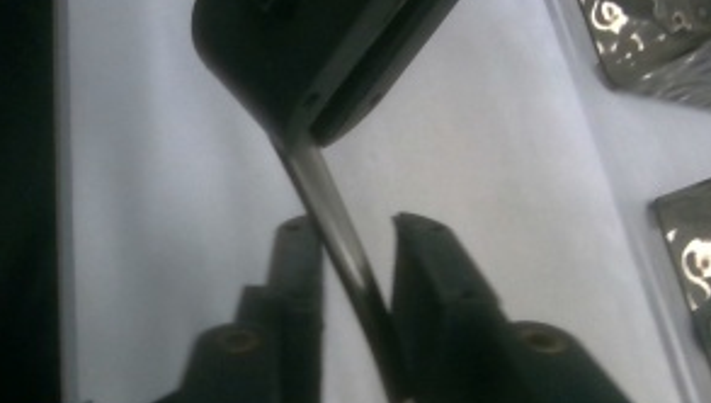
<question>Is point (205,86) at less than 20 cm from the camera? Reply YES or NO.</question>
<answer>YES.</answer>
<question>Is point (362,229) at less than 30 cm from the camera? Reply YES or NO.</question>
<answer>YES.</answer>
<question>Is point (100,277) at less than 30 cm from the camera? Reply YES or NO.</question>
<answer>YES.</answer>
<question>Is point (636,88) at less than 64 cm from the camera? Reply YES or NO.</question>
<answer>YES.</answer>
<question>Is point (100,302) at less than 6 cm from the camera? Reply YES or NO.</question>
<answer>NO.</answer>
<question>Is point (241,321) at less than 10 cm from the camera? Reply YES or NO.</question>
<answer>YES.</answer>
